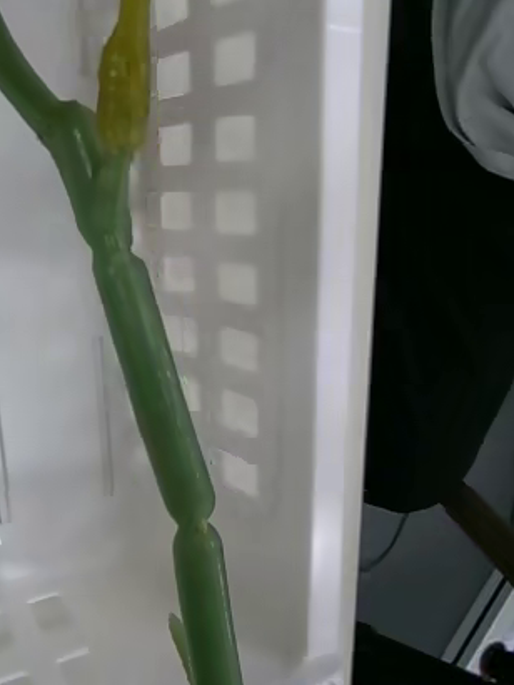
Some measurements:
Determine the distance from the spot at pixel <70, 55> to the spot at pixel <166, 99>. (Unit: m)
0.039
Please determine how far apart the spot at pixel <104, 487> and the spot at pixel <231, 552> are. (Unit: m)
0.067
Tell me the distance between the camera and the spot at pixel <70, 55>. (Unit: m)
0.254
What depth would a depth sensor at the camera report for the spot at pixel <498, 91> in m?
0.612
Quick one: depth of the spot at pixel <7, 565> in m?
0.271
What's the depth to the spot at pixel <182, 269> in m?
0.268
